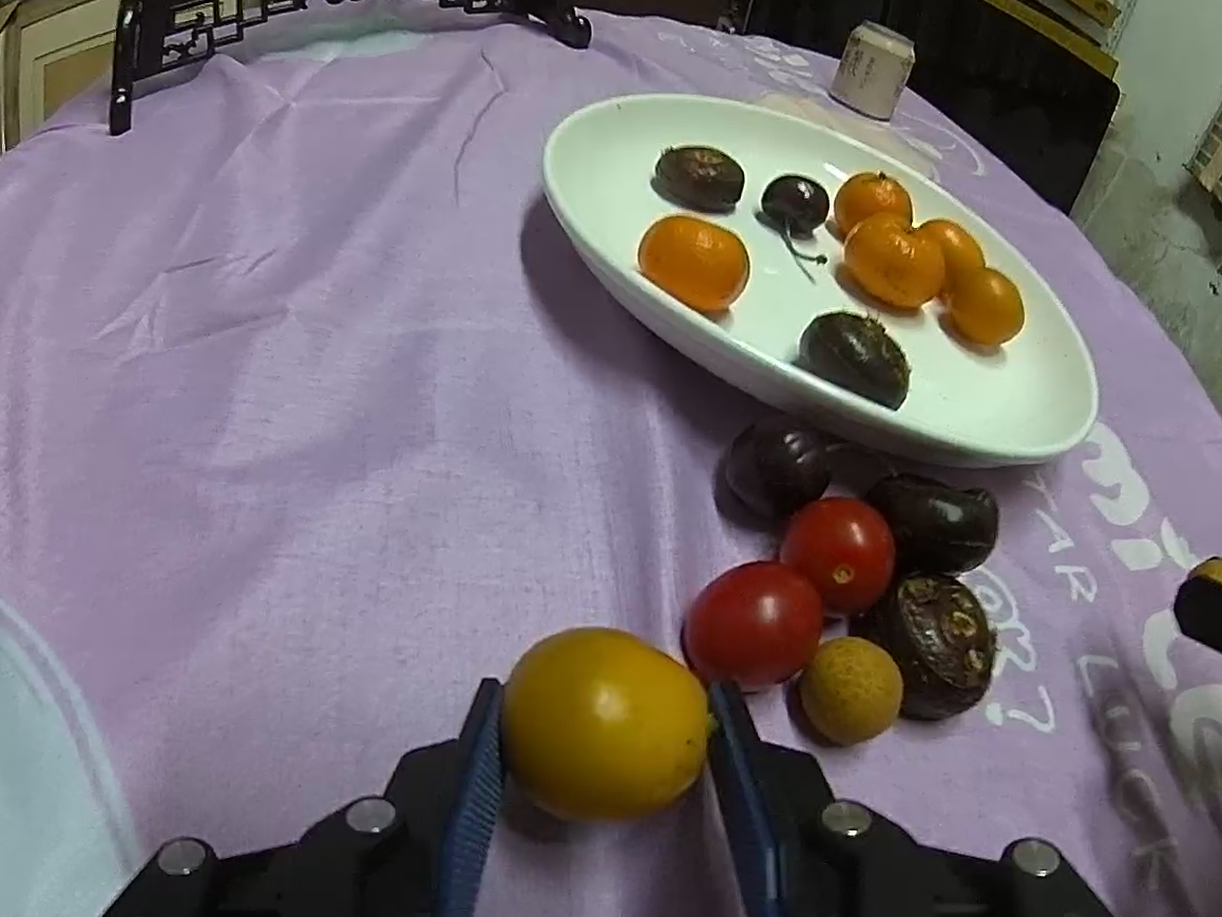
Q1. With 12 o'clock as straight ahead, which is closer to the direction of the small tan fruit seen at (852, 704) for a viewer at the camera looking where it looks: 9 o'clock or 3 o'clock?
A1. 3 o'clock

Q2. After rotating the frame by 180°, which direction from the small tan fruit seen at (852, 704), right or left, would you look to find the yellow fruit seen at (607, 751)?
A2. right

